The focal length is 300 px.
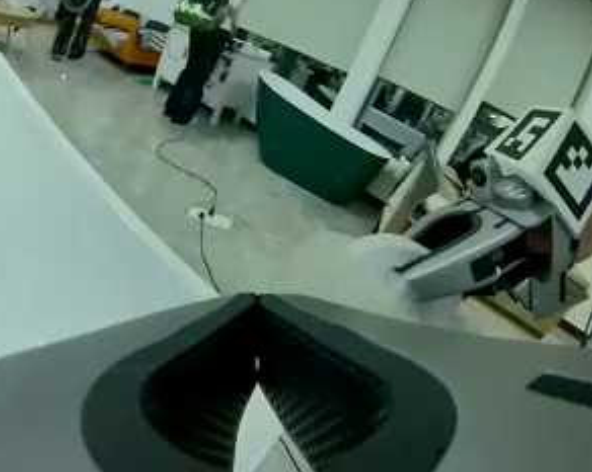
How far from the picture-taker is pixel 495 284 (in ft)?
0.73

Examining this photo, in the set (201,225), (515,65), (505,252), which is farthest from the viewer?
(515,65)

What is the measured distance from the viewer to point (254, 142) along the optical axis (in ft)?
9.10

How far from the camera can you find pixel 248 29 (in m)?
2.91

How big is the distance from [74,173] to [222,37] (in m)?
2.10

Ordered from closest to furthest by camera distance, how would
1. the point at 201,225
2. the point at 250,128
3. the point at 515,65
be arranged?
1. the point at 201,225
2. the point at 515,65
3. the point at 250,128

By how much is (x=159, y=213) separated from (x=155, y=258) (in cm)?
111.1

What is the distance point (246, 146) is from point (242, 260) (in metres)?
1.44

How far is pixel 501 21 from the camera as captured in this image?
6.712 ft

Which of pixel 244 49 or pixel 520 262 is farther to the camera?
pixel 244 49

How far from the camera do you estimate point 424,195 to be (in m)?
1.59

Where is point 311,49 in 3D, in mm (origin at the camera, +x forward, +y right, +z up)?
(2756, 201, 1889)

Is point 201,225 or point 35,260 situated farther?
point 201,225

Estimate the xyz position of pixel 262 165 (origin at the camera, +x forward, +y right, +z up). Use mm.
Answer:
(2471, -272, 578)

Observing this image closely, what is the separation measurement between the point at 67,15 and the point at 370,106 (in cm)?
332.2

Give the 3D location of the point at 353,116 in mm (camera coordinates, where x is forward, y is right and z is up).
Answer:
(2782, 580, 1122)

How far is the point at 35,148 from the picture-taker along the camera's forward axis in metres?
0.56

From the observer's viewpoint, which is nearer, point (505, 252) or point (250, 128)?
point (505, 252)

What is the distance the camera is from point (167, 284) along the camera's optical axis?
0.48 metres

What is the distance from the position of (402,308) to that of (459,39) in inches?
118.98

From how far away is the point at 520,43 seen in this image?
2034 millimetres

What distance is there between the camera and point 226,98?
269.0cm

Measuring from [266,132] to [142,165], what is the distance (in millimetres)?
1041
